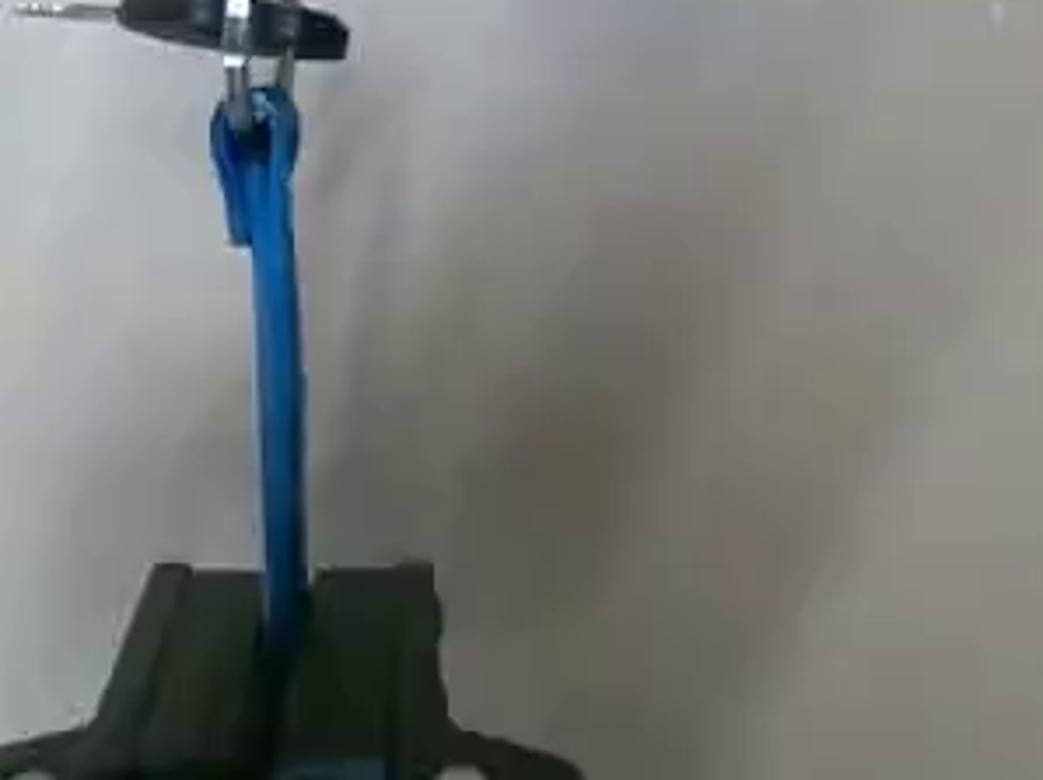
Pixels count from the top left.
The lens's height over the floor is 0.269 m.
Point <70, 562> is 0.000 m above the floor.
